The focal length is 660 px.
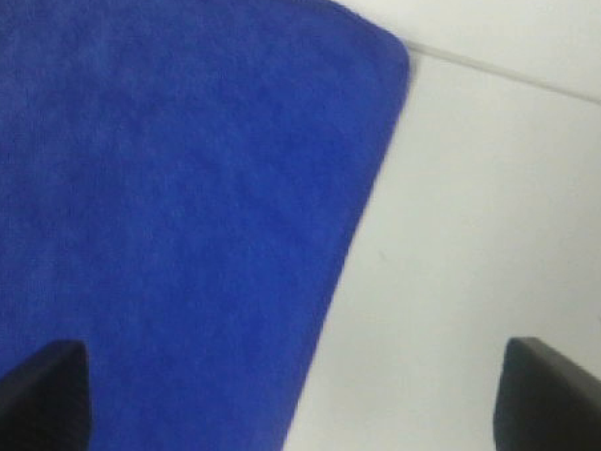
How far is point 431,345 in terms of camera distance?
26.0 centimetres

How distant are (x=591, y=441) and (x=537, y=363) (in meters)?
0.017

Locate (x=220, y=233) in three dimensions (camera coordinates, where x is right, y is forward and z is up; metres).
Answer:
(-0.033, 0.270, -0.003)

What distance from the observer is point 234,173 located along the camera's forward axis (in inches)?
10.76

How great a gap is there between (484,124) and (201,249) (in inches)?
4.96

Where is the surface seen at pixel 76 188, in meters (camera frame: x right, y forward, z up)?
(-0.094, 0.278, 0.016)

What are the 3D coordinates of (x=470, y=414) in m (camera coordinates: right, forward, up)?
(0.064, 0.256, -0.072)

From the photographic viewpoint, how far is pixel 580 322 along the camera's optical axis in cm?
25.9

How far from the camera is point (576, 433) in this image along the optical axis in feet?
0.309

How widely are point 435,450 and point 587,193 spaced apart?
116mm

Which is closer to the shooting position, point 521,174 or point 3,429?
point 3,429

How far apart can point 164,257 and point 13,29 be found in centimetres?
12.5

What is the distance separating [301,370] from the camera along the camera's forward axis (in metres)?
0.260

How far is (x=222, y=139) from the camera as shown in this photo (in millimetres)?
276

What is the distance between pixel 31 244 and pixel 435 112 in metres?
0.176

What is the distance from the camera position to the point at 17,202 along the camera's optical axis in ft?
0.916

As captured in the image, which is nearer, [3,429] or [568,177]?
[3,429]

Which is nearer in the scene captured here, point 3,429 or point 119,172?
point 3,429

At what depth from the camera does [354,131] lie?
0.273 metres

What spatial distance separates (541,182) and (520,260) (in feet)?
0.106

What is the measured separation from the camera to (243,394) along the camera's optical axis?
25.9 cm
